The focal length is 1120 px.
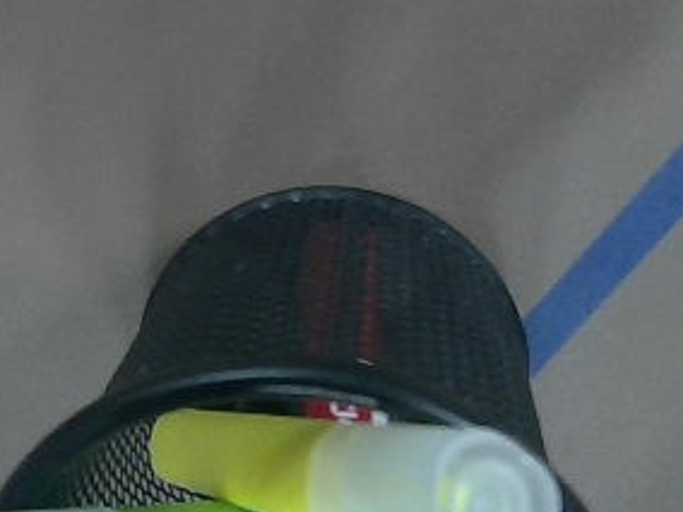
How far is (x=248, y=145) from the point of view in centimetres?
22.2

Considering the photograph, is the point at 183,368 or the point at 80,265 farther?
the point at 80,265

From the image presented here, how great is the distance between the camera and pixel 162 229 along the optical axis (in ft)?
0.751

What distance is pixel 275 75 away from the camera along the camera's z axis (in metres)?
0.218

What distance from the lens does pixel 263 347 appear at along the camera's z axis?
14.4 centimetres

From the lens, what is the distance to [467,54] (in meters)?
0.215

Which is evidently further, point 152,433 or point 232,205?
point 232,205

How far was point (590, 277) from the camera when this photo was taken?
0.749 ft

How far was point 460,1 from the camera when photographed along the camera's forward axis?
212 millimetres

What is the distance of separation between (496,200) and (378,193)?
0.077 ft

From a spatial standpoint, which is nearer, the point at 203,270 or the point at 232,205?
the point at 203,270

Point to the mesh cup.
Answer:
(321, 308)

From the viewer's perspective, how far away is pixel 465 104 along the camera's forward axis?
8.59 inches

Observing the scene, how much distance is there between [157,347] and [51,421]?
0.086 m

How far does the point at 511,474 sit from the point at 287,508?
4.9 cm

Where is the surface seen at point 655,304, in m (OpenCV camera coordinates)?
(0.063, 0.010, 0.230)

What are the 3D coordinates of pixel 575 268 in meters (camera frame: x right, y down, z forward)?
(0.047, 0.002, 0.228)

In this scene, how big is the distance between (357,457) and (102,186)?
0.360 ft
